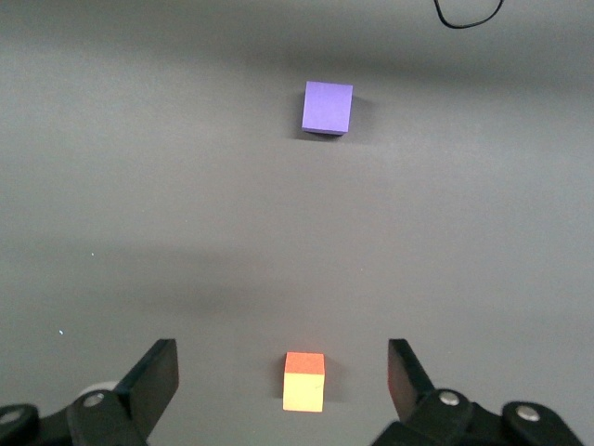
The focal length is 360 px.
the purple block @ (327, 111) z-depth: 18.6 in.
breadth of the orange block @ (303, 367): 2.3 in.
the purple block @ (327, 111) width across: 2.3 in.
